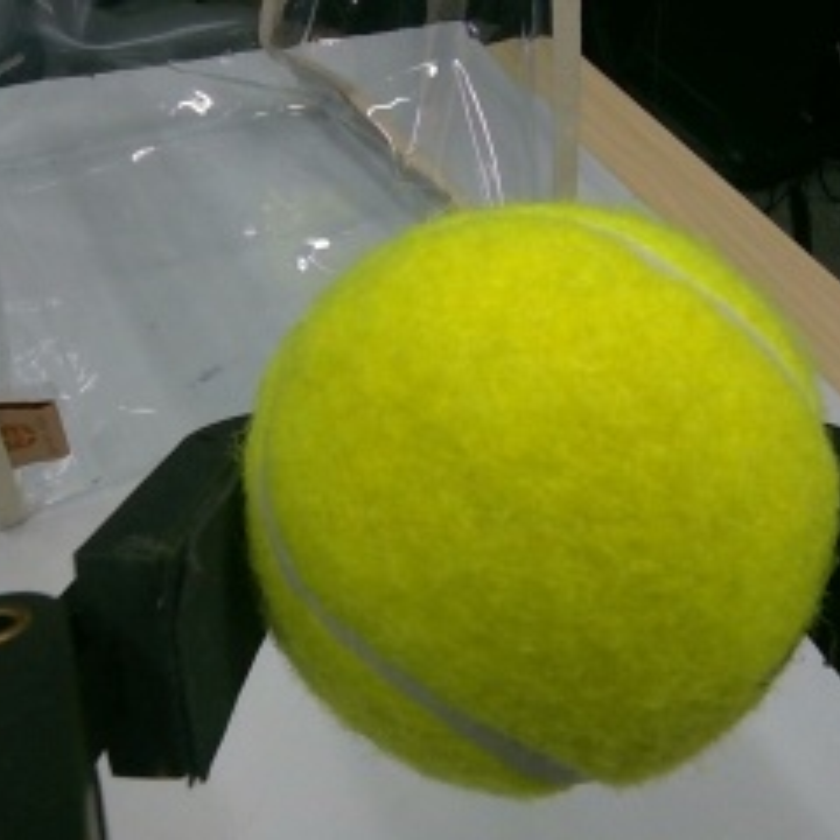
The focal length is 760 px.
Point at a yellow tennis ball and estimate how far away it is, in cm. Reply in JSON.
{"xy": [540, 470], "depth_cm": 6.3}
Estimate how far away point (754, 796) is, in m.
0.251
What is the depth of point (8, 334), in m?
0.315
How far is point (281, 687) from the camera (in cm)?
24.8
